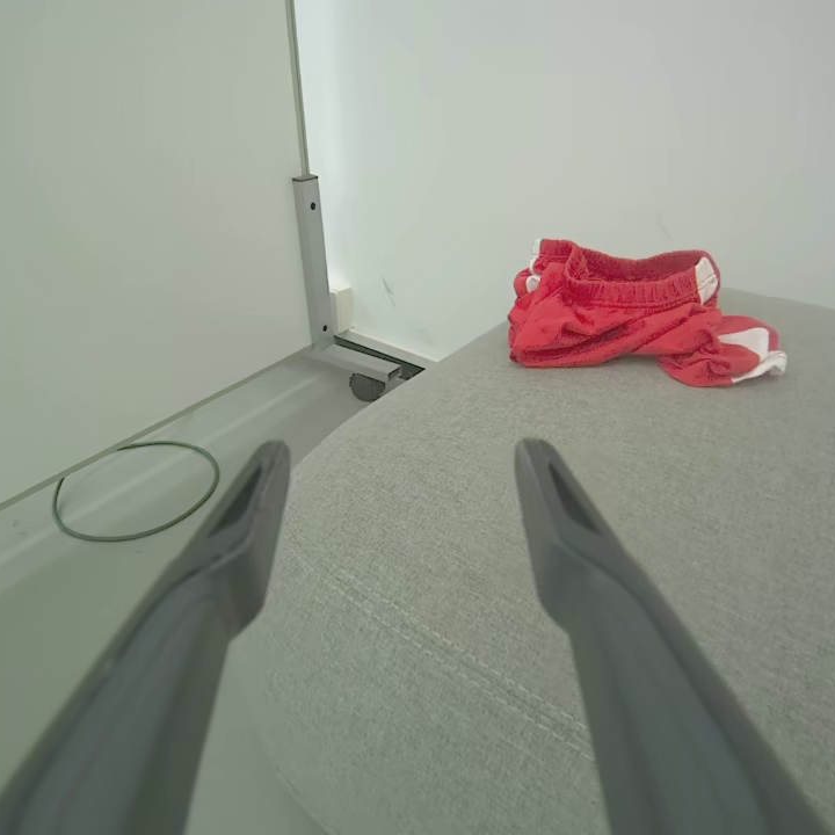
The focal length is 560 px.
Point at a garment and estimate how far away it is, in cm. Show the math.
Pixel: (633, 317)
Opposite edges: (515, 304), (764, 324)
Size in pixels = sqrt((764 - 515)^2 + (324 - 304)^2) = 250 px
Actual size: about 17.9 cm
Distance = focal length * actual size / size in pixels = 560 * 17.9 / 250 = 40.1 cm
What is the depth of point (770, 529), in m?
0.260
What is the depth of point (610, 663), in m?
0.069
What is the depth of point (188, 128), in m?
0.734
